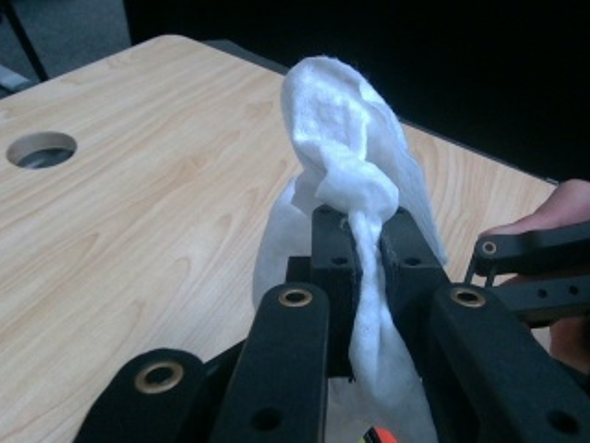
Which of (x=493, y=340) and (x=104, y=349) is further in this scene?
(x=104, y=349)

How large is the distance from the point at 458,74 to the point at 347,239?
66.7cm

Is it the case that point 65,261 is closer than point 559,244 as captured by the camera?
No

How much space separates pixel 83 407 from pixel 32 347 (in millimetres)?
48

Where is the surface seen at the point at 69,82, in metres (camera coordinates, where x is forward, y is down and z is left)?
(0.412, -0.139, 0.224)

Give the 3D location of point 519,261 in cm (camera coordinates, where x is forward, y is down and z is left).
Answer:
(14.0, 1.4, -8.2)

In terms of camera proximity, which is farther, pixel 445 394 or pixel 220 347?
pixel 220 347

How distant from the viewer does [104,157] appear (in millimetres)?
342

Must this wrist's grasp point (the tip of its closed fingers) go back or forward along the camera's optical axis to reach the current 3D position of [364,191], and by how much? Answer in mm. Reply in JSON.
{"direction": "back", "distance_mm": 17}

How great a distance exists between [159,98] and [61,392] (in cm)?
29.0

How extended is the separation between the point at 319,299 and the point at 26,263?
0.855ft

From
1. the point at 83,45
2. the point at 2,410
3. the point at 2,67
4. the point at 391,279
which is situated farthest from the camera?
the point at 83,45

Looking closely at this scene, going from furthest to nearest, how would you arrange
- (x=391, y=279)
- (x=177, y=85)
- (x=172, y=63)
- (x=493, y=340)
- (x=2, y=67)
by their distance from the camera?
1. (x=2, y=67)
2. (x=172, y=63)
3. (x=177, y=85)
4. (x=391, y=279)
5. (x=493, y=340)

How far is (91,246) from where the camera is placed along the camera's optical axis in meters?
0.279

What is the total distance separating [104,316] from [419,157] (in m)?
0.305

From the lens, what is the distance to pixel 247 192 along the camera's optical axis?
0.331m

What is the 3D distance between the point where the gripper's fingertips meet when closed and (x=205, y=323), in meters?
0.162

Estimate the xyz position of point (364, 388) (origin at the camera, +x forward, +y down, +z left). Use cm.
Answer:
(7.4, 3.1, -1.3)

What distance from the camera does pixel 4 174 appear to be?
316mm

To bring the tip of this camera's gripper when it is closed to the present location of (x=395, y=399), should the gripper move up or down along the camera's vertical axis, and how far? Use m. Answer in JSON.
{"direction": "down", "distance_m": 0.025}

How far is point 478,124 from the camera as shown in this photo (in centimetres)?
67.2

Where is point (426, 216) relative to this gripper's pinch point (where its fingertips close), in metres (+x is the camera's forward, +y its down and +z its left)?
(0.001, -0.009, -0.021)

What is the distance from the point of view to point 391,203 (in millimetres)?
97

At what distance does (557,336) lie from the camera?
172mm

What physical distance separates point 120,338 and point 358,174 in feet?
0.650

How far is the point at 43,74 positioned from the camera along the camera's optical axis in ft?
3.466

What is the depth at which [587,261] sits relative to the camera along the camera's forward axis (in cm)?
13.7
